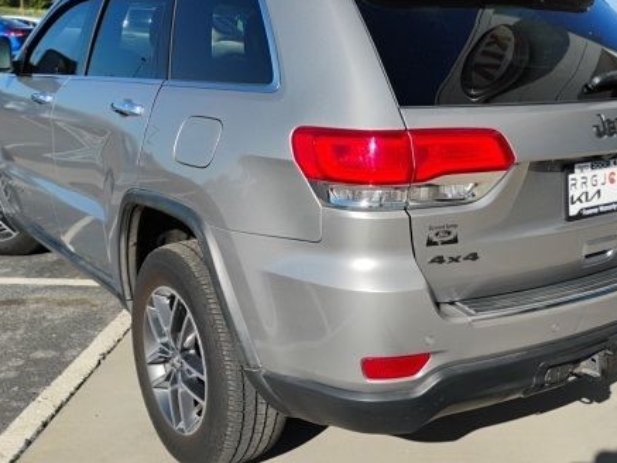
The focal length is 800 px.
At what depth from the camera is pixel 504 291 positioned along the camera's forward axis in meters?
2.44

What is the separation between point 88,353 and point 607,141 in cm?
268

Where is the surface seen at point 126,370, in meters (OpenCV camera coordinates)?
(-0.85, 0.65, 3.86)

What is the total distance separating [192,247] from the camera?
2.83m

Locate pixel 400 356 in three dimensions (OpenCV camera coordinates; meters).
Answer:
(0.26, 0.35, 2.27)

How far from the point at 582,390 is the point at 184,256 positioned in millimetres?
1970

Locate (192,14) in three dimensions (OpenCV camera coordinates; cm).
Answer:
(-43, -81, 300)

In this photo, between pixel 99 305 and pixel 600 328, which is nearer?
pixel 600 328

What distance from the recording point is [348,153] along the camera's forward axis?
220 centimetres

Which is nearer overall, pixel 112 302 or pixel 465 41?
pixel 465 41

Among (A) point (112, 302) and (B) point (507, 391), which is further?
(A) point (112, 302)

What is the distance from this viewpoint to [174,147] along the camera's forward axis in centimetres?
277

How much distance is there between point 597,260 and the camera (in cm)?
265

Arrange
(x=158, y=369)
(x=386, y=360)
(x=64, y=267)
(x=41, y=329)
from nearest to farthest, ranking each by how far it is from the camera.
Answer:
(x=386, y=360) < (x=158, y=369) < (x=41, y=329) < (x=64, y=267)

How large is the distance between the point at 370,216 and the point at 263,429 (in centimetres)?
100

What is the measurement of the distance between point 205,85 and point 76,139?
1073 millimetres

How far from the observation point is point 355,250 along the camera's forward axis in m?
2.21

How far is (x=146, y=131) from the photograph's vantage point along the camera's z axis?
117 inches

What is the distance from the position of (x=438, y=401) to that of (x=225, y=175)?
3.06 feet

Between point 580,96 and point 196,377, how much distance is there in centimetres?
164

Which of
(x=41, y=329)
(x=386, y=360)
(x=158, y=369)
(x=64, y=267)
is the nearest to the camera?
(x=386, y=360)

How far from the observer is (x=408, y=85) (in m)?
2.28

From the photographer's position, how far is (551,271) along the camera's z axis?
2.52 meters
